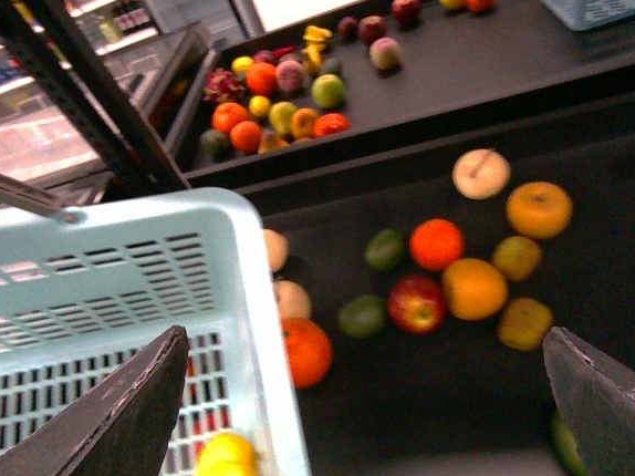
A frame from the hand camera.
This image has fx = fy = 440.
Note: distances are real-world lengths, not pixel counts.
As the crow flies, point [398, 162] to point [159, 60] is 41.8 in.
In camera coordinates, point [22, 204] has a depth of 10.8 in.
The image puts point [620, 445] at a depth of 3.0 in.
Seen from the camera, point [555, 392] lies at a depth of 3.7 in.
Between point [159, 60] and point [398, 162], the one more in the foreground is point [398, 162].
